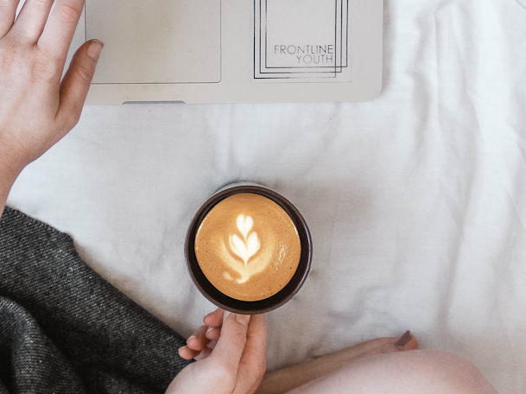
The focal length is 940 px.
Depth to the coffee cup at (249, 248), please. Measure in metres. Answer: 0.634 m.
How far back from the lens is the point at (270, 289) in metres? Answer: 0.632 m.
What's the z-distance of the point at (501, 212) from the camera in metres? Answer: 0.685 m.
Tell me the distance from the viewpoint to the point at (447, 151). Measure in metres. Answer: 0.684 m.
